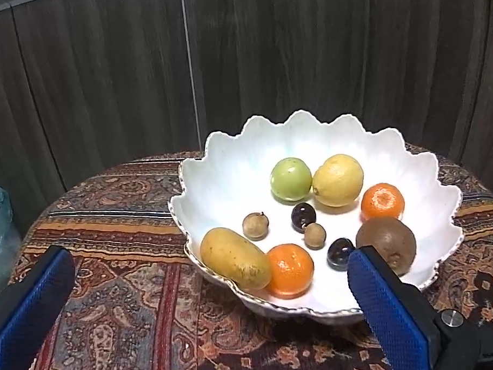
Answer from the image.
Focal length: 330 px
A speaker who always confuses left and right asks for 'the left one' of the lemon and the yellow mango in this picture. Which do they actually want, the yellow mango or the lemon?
the lemon
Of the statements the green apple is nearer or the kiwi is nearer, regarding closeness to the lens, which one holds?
the kiwi is nearer
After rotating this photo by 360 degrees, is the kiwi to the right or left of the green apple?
right
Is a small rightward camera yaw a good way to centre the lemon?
yes
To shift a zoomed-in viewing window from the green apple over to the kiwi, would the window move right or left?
right
